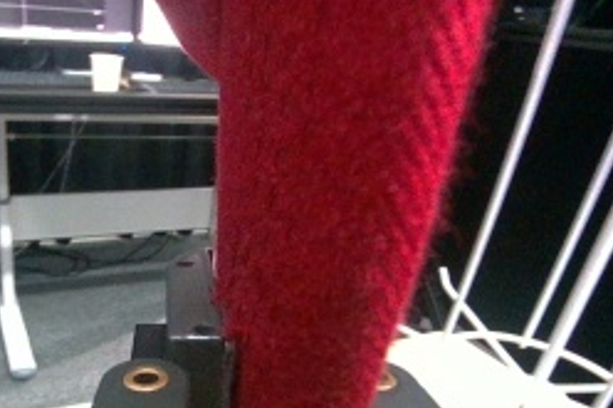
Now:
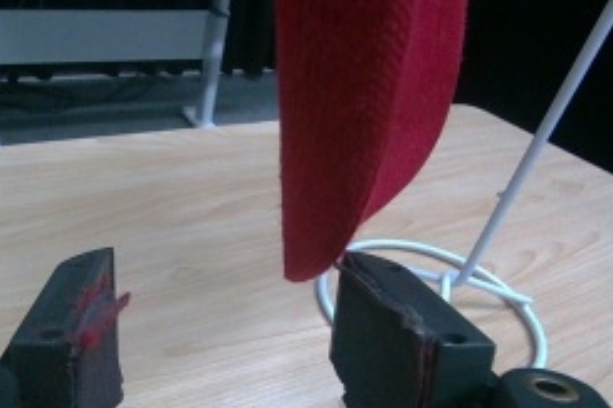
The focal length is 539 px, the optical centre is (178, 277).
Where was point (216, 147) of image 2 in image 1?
hidden
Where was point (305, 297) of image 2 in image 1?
out of view
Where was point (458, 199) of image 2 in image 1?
out of view
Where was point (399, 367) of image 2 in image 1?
on the gripper
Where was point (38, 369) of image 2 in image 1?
on the gripper
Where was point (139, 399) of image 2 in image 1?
out of view
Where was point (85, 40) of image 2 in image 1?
[102, 218]
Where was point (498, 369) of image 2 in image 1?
out of view
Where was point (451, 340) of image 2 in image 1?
on the gripper
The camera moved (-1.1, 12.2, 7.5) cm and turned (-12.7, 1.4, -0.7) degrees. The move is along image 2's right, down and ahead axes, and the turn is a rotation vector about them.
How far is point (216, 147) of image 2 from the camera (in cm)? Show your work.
Same point in image 1: hidden, so can't triangulate
Depth by eye ≈ 48.1 cm
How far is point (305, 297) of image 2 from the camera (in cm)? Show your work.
Same point in image 1: out of view, so can't triangulate
Depth by eye ≈ 33.1 cm
